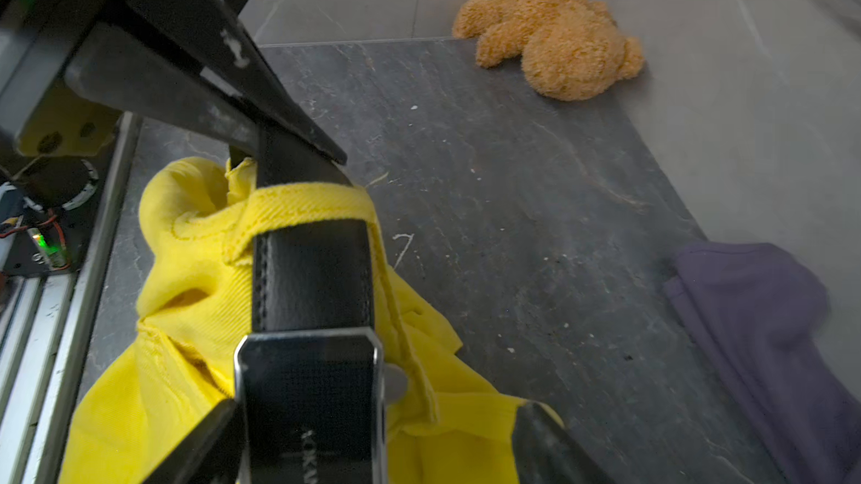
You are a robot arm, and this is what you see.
The buckle at (x=311, y=399), left of the hand or right of it?
Answer:
left
Q: lateral offset of the strap at (x=311, y=290) from the end effector's fingertips. Use m. Count right as positive.
Answer:
-0.022
How much do I need to move up or down, in my own frame, to center the gripper on the strap at (x=311, y=290)? Use m. Positive means down.
Answer:
-0.021
how far do the fingers have to go forward to get to the strap at (x=311, y=290)
Use m.
Answer:
0.021
